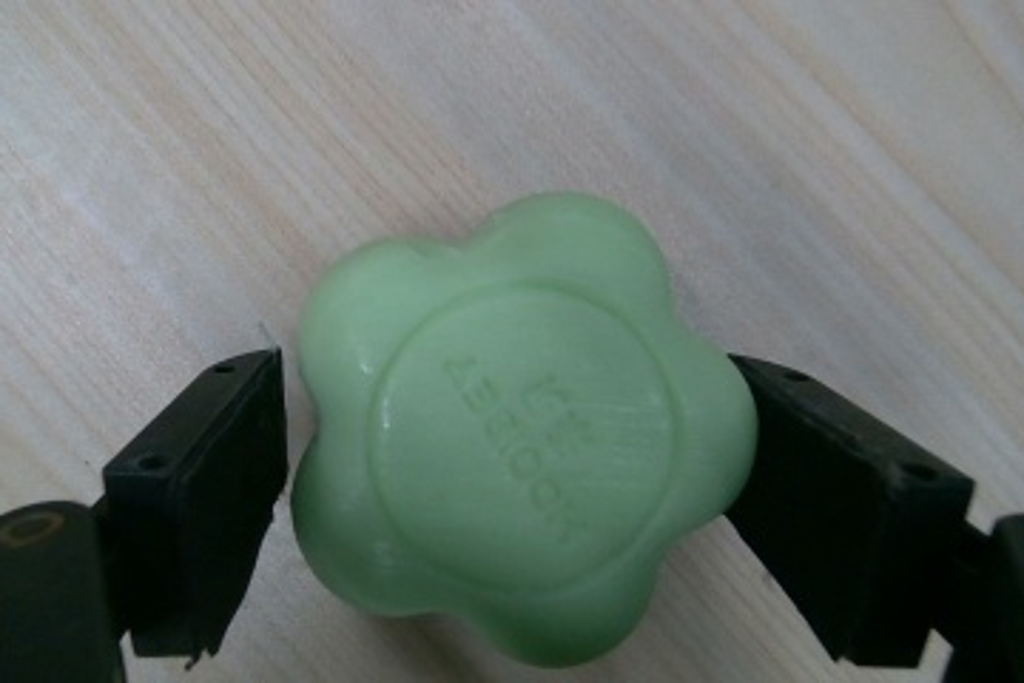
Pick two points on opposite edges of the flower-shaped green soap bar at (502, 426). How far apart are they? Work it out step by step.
Physical size ≈ 5.2 cm
Edges: (320, 417), (752, 439)
Size in pixels = √((752 − 320)² + (439 − 417)²) = 433 px
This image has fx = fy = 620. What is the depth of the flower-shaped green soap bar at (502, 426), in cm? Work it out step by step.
Distance from the camera = focal length × physical size ÷ size in pixels = 620 × 5.2 ÷ 433 = 7.4 cm
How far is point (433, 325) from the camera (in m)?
0.070
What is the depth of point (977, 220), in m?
0.116
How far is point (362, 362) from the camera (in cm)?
7.1
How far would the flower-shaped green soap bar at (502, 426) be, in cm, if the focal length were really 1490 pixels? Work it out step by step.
Distance from the camera = focal length × physical size ÷ size in pixels = 1490 × 5.2 ÷ 433 = 17.9 cm
